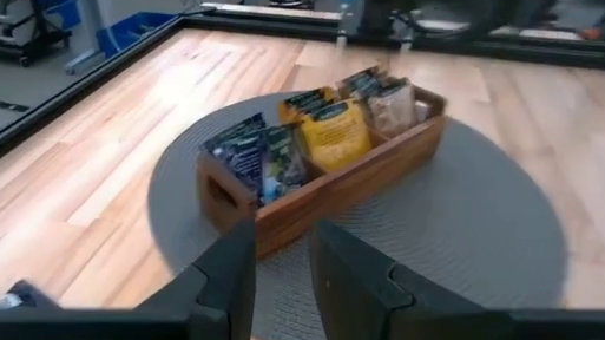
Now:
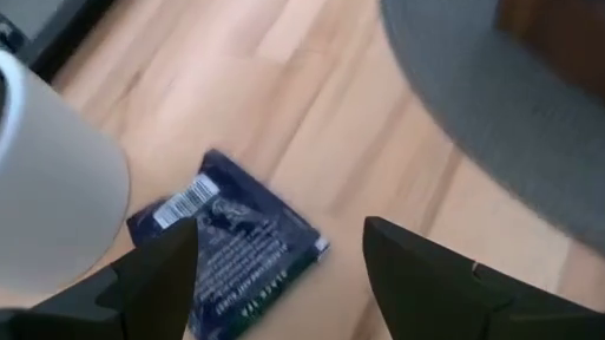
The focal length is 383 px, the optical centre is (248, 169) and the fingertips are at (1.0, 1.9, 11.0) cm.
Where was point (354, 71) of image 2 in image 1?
[126, 233]
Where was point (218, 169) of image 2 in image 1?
[23, 292]
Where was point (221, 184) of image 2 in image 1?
[22, 300]
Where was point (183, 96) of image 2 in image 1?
[8, 246]
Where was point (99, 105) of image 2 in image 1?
out of view
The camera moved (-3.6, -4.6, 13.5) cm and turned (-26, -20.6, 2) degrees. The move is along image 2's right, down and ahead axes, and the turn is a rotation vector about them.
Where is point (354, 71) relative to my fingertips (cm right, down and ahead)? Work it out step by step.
Match in image 1: (126, 233)
Lens distortion: small
Without the rotation = (126, 233) rotated by (26, 20.6, -2) degrees = (268, 56)
Shift in x = 268 - 354 = -86 px
Pixels from centre = 268 - 248 = 20 px
Depth = (focal length · move right - pixels from centre · move ahead) / shift = (383 · (-3.6) - 20 · 13.5) / (-86) = (-1378.8 - 270) / (-86) = -1648.8 / (-86) = 19.2 cm
Right of the camera = (x - centre x) · depth / focal length = (354 - 248) · 19.2 / 383 = 5.3 cm
Down from the camera = (y - centre y) · depth / focal length = (71 - 169) · 19.2 / 383 = -4.9 cm
Offset = (right, down, depth) - fingertips = (5.3, -4.9, 19.2) - (1.0, 1.9, 11.0) = (4.3, -6.8, 8.2) cm
Between the fingers? no
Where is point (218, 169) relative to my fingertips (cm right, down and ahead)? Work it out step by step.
Match in image 1: (23, 292)
Lens distortion: small
Without the rotation = (23, 292) rotated by (26, 20.6, -2) degrees = (189, 113)
Shift in y = 113 - 169 = -56 px
Pixels from centre = 113 - 169 = -56 px
Depth = (focal length · move down - pixels from centre · move ahead) / shift = (383 · (-4.6) - (-56) · 13.5) / (-56) = (-1761.8 - (-756)) / (-56) = -1005.8 / (-56) = 18.0 cm
Right of the camera = (x - centre x) · depth / focal length = (218 - 248) · 18.0 / 383 = -1.4 cm
Down from the camera = (y - centre y) · depth / focal length = (169 - 169) · 18.0 / 383 = 0.0 cm
Offset = (right, down, depth) - fingertips = (-1.4, 0.0, 18.0) - (1.0, 1.9, 11.0) = (-2.4, -1.9, 7.0) cm
Between the fingers? no
